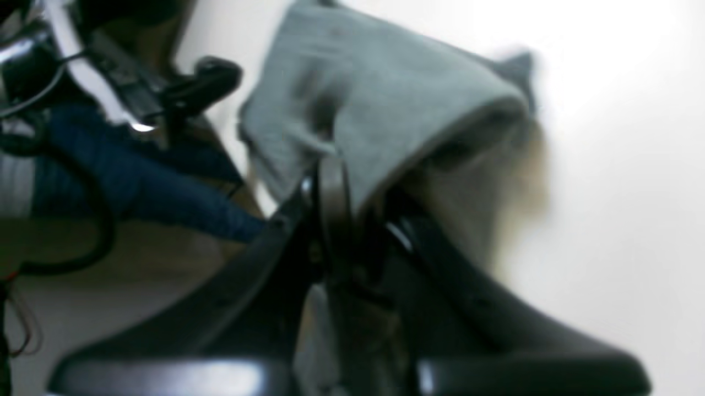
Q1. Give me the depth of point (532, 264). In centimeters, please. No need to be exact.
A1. 15 cm

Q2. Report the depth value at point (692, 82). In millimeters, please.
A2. 120 mm

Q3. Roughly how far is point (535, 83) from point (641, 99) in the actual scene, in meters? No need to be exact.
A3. 0.04 m

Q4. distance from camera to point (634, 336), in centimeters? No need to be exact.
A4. 12 cm

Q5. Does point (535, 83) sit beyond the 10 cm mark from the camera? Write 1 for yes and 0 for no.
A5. 1

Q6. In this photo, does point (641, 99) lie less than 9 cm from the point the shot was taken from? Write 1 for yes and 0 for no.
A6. 0

